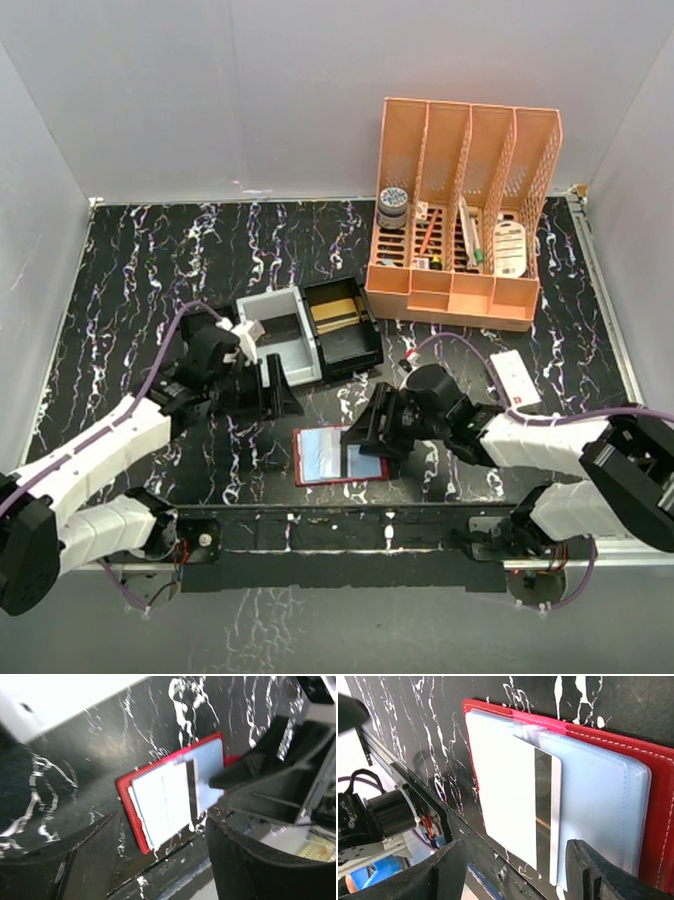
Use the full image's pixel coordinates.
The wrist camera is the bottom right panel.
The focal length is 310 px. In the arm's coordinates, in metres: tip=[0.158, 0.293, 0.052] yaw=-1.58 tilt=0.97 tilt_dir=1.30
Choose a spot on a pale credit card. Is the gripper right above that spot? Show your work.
Pale credit card: pixel (512, 794)
Going straight down, the gripper lands at: (557, 823)
Offset right in the image ≈ -0.040 m
Offset up in the image ≈ -0.004 m
Image right, in the arm's axes = (cos(yaw), sin(yaw)) = (cos(-1.58), sin(-1.58)) = (-0.009, -1.000)
Image up, in the arm's axes = (-sin(yaw), cos(yaw)) = (1.000, -0.009)
Move = offset right × image right + offset up × image up = -0.040 × (-0.009, -1.000) + (-0.004) × (1.000, -0.009) = (-0.004, 0.040) m
Target = tip + move = (0.158, 0.293) + (-0.004, 0.040) = (0.154, 0.333) m
Distance to move = √((-0.004)² + 0.040²) = 0.040 m
Lined up (within 0.02 m)? 0.040 ≥ 0.02, so no
